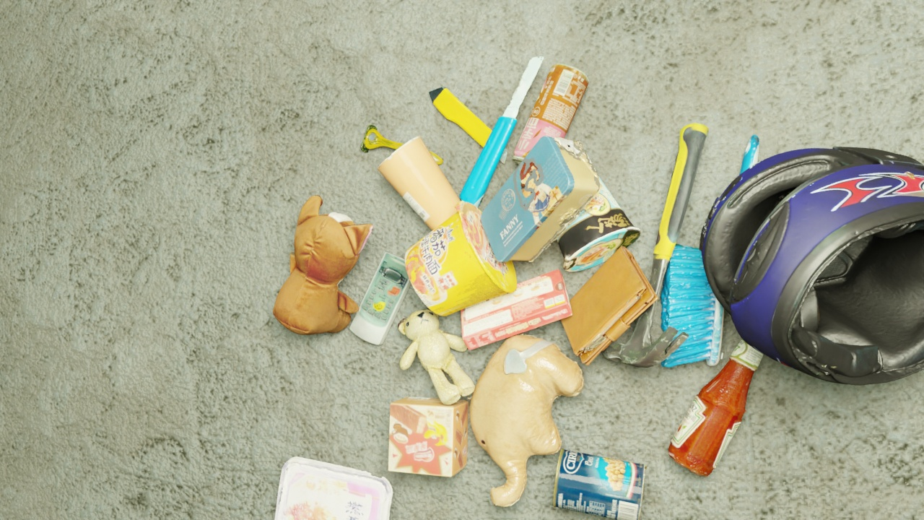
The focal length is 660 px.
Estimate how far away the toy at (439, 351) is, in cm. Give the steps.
Edges: (398, 323), (473, 391)
Real size ≈ 14.1 cm
Size in the image = sqrt((473 - 398)^2 + (391 - 323)^2) = 101 px
Distance = focal length * real size / size in the image = 660 * 14.1 / 101 = 92.1 cm
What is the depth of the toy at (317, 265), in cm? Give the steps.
Edges: (320, 196), (284, 327)
Real size ≈ 20.0 cm
Size in the image = sqrt((320 - 284)^2 + (327 - 196)^2) = 136 px
Distance = focal length * real size / size in the image = 660 * 20.0 / 136 = 97.1 cm
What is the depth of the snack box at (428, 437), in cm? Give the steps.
Edges: (389, 437), (467, 437)
Real size ≈ 11.1 cm
Size in the image = 467 - 389 = 78 px
Distance = focal length * real size / size in the image = 660 * 11.1 / 78 = 93.9 cm
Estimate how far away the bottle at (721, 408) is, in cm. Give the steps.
Edges: (751, 346), (685, 467)
Real size ≈ 17.5 cm
Size in the image = sqrt((751 - 685)^2 + (467 - 346)^2) = 138 px
Distance = focal length * real size / size in the image = 660 * 17.5 / 138 = 83.7 cm
